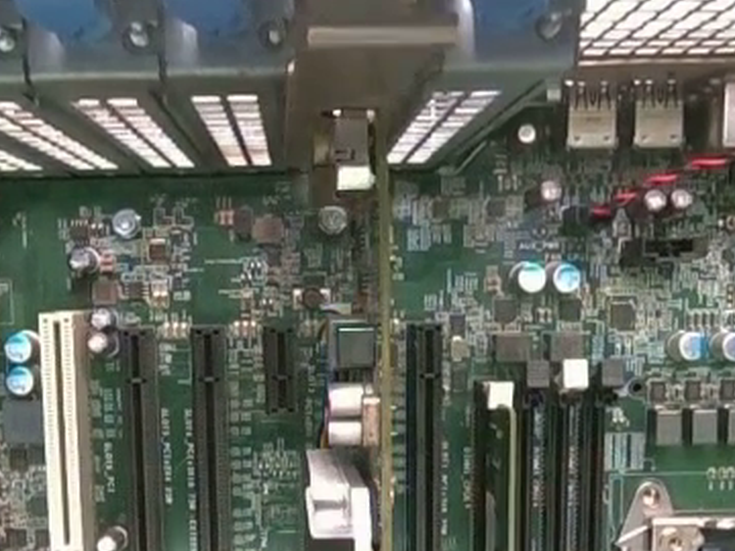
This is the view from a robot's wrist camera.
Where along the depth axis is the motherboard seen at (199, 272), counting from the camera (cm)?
23.1 centimetres.
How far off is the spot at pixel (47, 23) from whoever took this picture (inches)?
4.5 inches.
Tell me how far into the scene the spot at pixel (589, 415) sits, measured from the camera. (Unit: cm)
23.4 centimetres.
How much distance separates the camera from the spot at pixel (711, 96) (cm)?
22.1 centimetres.
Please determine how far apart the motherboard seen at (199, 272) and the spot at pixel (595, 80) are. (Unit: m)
0.117 metres.
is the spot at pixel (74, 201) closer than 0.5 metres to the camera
Yes.
